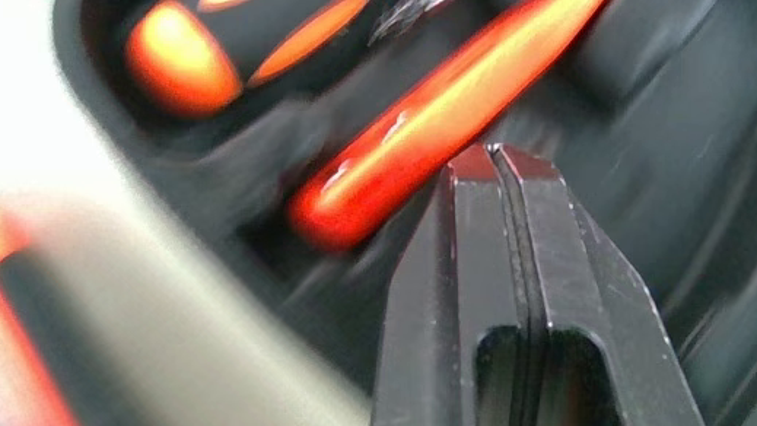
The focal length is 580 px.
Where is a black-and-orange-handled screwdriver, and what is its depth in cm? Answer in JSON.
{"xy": [344, 203], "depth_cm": 9.6}
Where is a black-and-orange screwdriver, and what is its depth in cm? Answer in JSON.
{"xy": [282, 2], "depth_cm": 10.6}
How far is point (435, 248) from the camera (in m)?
0.070
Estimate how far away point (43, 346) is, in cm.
7.9
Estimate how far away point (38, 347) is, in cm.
7.8
